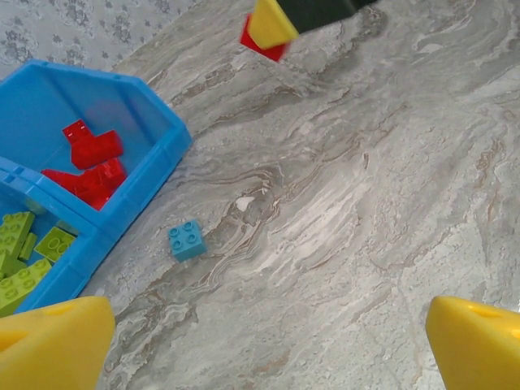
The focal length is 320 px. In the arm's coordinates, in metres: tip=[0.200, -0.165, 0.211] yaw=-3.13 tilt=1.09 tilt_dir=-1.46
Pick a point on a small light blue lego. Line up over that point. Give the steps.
Small light blue lego: at (187, 240)
Spot straight below the gripper: (317, 387)
Offset right in the picture ≈ -0.117 m
Offset up in the picture ≈ 0.128 m
Picture right, in the arm's axes = (cos(yaw), sin(yaw)) = (cos(-3.13), sin(-3.13)) = (-1.000, -0.012)
Picture up, in the arm's axes = (-sin(yaw), cos(yaw)) = (0.012, -1.000)
Move = offset right * picture right + offset up * picture up = -0.117 * (-1.000, -0.012) + 0.128 * (0.012, -1.000) = (0.119, -0.127) m
Goal = tip + move = (0.200, -0.165) + (0.119, -0.127) = (0.319, -0.292) m
Length of the move = sqrt(0.119^2 + (-0.127)^2) = 0.174 m
Already lined up (within 0.02 m)? 0.174 >= 0.02, so no
